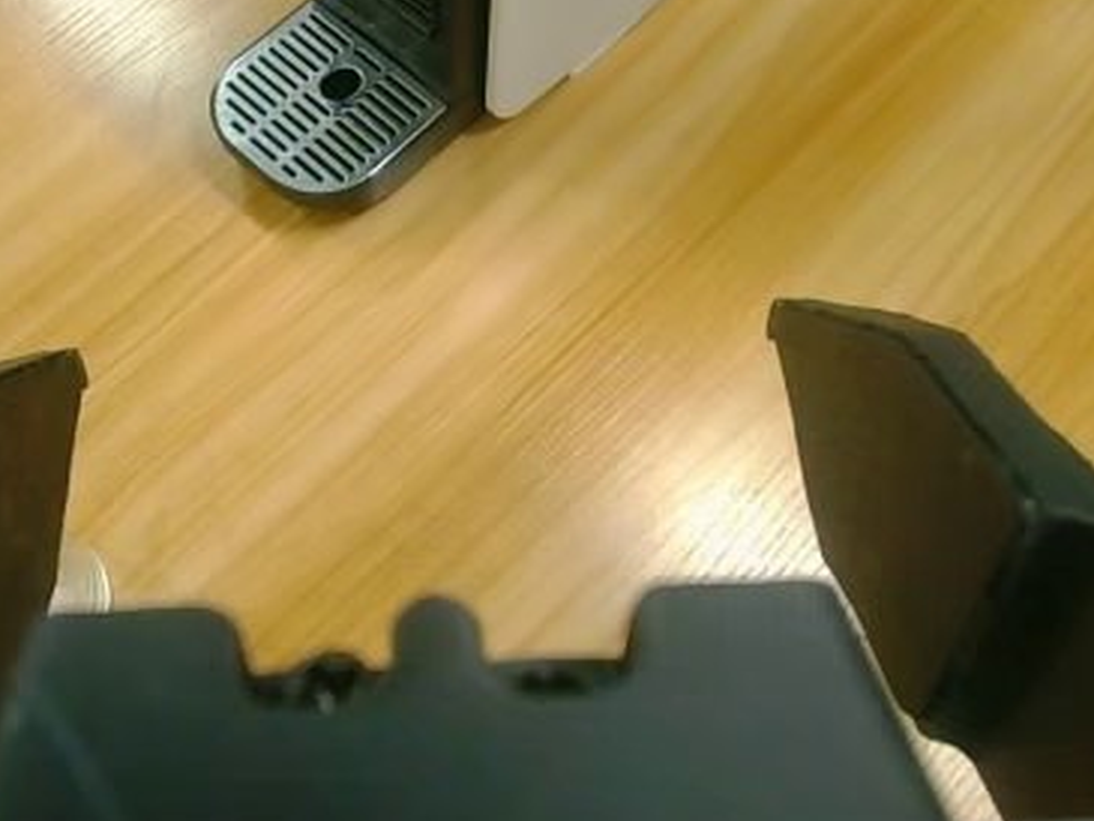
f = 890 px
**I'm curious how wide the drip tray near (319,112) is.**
8.6 cm

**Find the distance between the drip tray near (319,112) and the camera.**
36.5 cm

